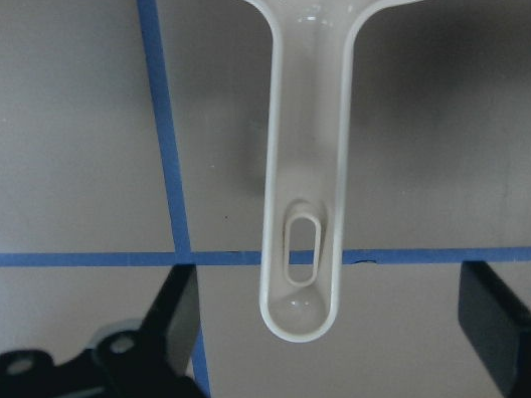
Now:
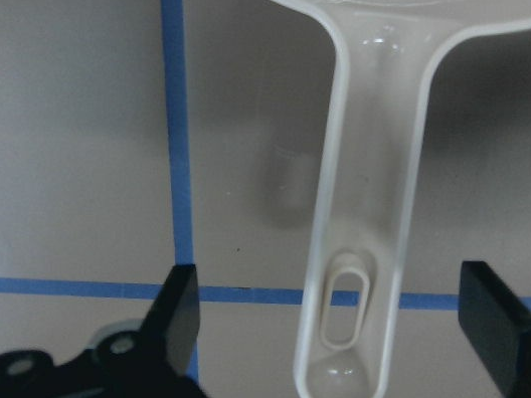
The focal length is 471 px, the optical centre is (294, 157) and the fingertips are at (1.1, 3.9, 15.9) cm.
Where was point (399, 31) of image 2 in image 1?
[326, 8]
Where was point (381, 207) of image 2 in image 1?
[326, 161]
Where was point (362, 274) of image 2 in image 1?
[314, 219]
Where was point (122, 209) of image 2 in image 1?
[122, 186]
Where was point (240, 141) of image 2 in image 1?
[218, 119]
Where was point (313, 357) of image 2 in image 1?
[277, 291]
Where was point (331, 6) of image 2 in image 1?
out of view
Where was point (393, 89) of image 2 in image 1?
[325, 59]
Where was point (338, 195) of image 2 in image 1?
[286, 154]
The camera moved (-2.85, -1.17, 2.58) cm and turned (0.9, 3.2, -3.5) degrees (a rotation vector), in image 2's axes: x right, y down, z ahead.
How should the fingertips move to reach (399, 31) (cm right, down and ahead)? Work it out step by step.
Same point in image 1: (326, 8)
Lens distortion: small
Corrected for the turn = (326, 8) rotated by (-0.9, -3.2, 3.5) degrees = (308, 18)
Parallax in x = 308 - 399 = -91 px
Pixels from centre = 308 - 294 = 14 px
Depth = (focal length × move right - pixels from centre × move ahead) / parallax = (471 × (-2.85) - 14 × 2.58) / (-91) = (-1342.35 - 36.12) / (-91) = -1378.47 / (-91) = 15.1 cm
Right of the camera = (x - centre x) × depth / focal length = (399 - 294) × 15.1 / 471 = 3.4 cm
Down from the camera = (y - centre y) × depth / focal length = (31 - 157) × 15.1 / 471 = -4.0 cm
Offset = (right, down, depth) - fingertips = (3.4, -4.0, 15.1) - (1.1, 3.9, 15.9) = (2.3, -7.9, -0.8) cm
Is that point where the fingertips would close? no
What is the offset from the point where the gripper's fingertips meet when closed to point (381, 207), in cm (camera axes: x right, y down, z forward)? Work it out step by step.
Same point in image 1: (326, 161)
Lens distortion: small
Corrected for the turn = (326, 161) rotated by (-0.9, -3.2, 3.5) degrees = (299, 170)
Parallax in x = 299 - 381 = -82 px
Pixels from centre = 299 - 294 = 5 px
Depth = (focal length × move right - pixels from centre × move ahead) / parallax = (471 × (-2.85) - 5 × 2.58) / (-82) = (-1342.35 - 12.9) / (-82) = -1355.25 / (-82) = 16.5 cm
Right of the camera = (x - centre x) × depth / focal length = (381 - 294) × 16.5 / 471 = 3.0 cm
Down from the camera = (y - centre y) × depth / focal length = (207 - 157) × 16.5 / 471 = 1.8 cm
Offset = (right, down, depth) - fingertips = (3.0, 1.8, 16.5) - (1.1, 3.9, 15.9) = (1.9, -2.1, 0.6) cm
Is that point where the fingertips would close? no
